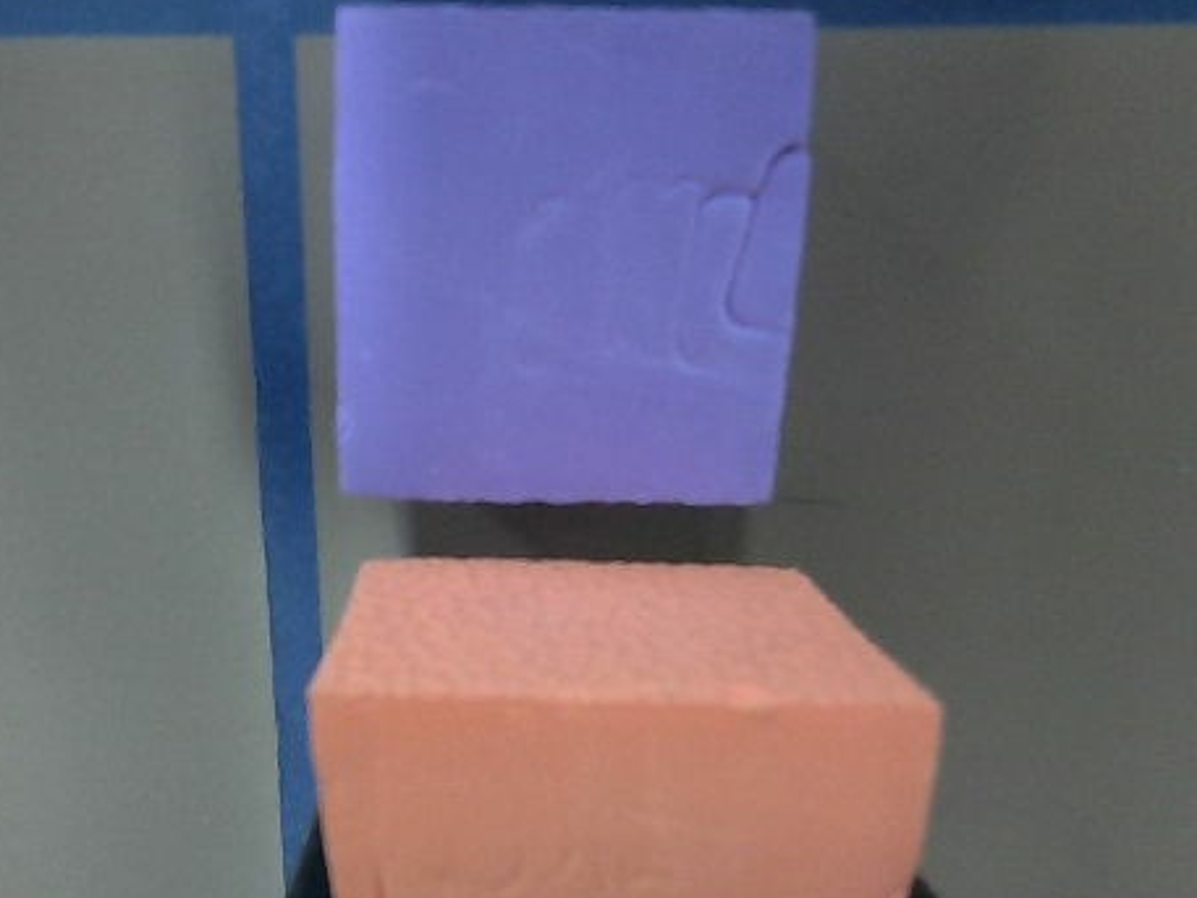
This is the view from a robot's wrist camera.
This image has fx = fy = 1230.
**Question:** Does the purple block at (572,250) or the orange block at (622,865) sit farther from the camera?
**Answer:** the purple block

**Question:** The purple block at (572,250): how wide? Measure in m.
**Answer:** 0.057 meters

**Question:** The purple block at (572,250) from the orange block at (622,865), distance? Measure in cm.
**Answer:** 7.4 centimeters

